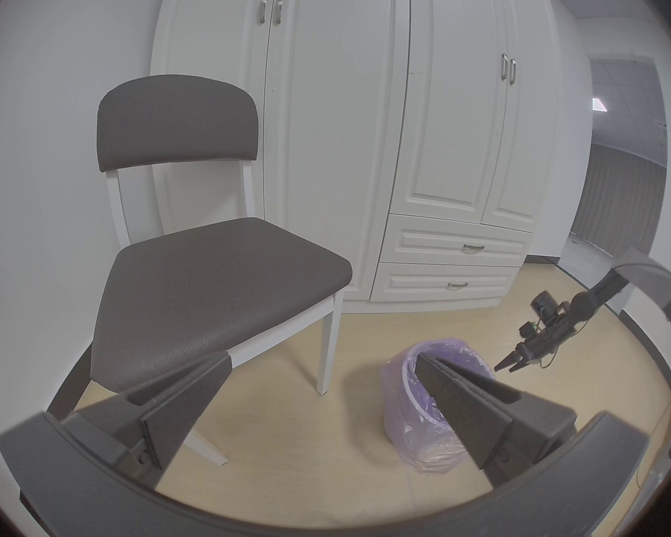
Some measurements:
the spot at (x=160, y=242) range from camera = 344 mm
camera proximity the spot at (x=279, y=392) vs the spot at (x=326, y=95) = The spot at (x=326, y=95)
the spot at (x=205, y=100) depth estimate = 320 mm
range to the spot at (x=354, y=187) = 593 mm
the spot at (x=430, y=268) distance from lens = 781 mm
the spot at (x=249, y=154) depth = 459 mm
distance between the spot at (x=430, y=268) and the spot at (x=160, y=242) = 868 mm
